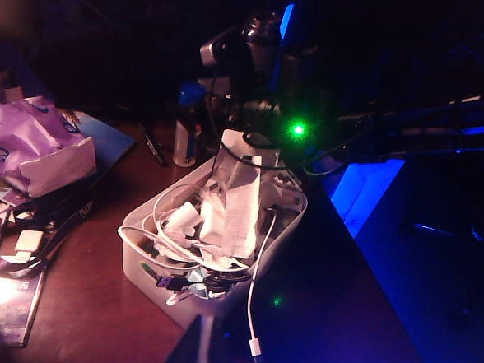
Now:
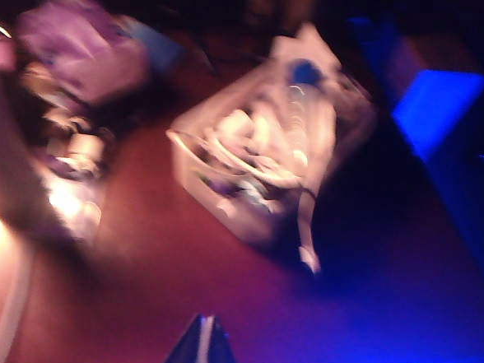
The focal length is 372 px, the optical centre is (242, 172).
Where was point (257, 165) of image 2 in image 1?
[204, 257]
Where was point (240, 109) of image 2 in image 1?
[188, 202]
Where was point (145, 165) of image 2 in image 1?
[92, 259]
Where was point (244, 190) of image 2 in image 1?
[191, 285]
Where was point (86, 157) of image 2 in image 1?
[32, 255]
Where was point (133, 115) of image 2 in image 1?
[82, 209]
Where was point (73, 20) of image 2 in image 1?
[26, 121]
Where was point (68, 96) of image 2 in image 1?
[17, 193]
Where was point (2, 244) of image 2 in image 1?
out of view
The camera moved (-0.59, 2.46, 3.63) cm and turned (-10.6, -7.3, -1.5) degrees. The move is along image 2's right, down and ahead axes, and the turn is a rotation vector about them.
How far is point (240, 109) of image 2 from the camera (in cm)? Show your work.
Match in image 1: (188, 202)
Lens distortion: small
Corrected for the turn = (188, 202) rotated by (10.6, 7.3, 1.5) degrees = (236, 132)
Shift in y = 132 - 109 = 23 px
Pixels from centre = 132 - 172 = -40 px
Depth = (focal length * move down - pixels from centre * move ahead) / shift = (372 * 2.46 - (-40) * 3.63) / 23 = (915.12 - (-145.2)) / 23 = 1060.32 / 23 = 46.1 cm
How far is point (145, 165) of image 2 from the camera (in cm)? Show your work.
Match in image 1: (92, 259)
Lens distortion: small
Corrected for the turn = (92, 259) rotated by (10.6, 7.3, 1.5) degrees = (146, 183)
Shift in y = 183 - 165 = 18 px
Pixels from centre = 183 - 172 = 11 px
Depth = (focal length * move down - pixels from centre * move ahead) / shift = (372 * 2.46 - 11 * 3.63) / 18 = (915.12 - 39.93) / 18 = 875.19 / 18 = 48.6 cm
